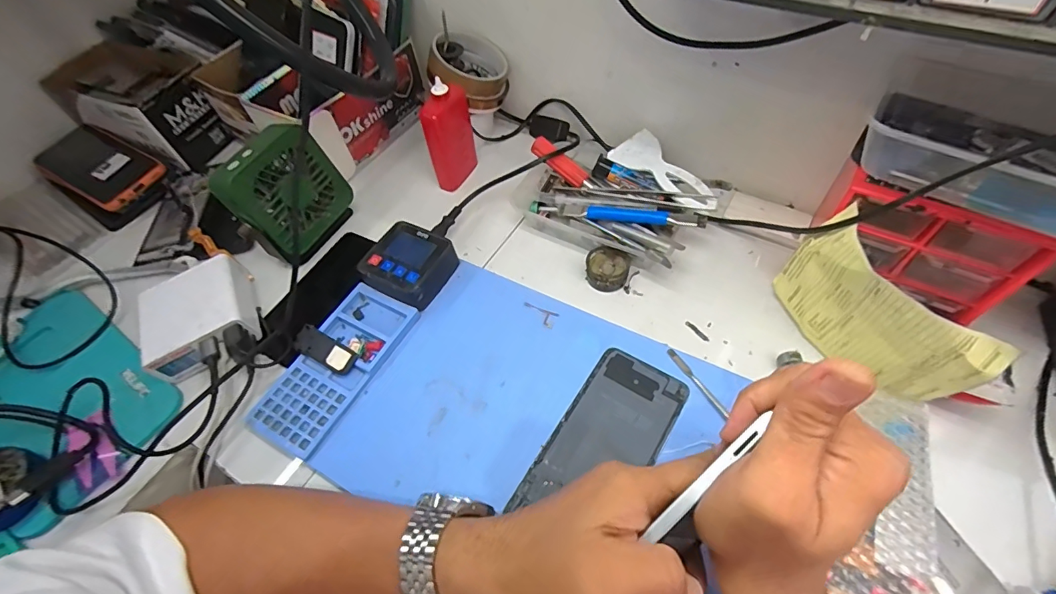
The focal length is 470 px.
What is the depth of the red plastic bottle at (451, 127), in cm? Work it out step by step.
Edge pixels: (436, 77), (456, 190)
Actual span ≈ 12.0 cm
Span in the image = sqrt((456 - 436)^2 + (190 - 77)^2) = 115 px
Distance from the camera = focal length * actual span / span in the image = 470 * 12.0 / 115 = 49.0 cm
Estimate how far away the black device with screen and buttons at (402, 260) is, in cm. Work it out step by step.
Edge pixels: (373, 245), (447, 282)
Actual span ≈ 7.8 cm
Span in the image = sqrt((447 - 373)^2 + (282 - 245)^2) = 83 px
Distance from the camera = focal length * actual span / span in the image = 470 * 7.8 / 83 = 44.2 cm
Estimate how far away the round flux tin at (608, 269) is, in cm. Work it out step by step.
Edge pixels: (584, 269), (630, 269)
Actual span ≈ 4.3 cm
Span in the image = 630 - 584 = 46 px
Distance from the camera = focal length * actual span / span in the image = 470 * 4.3 / 46 = 43.9 cm
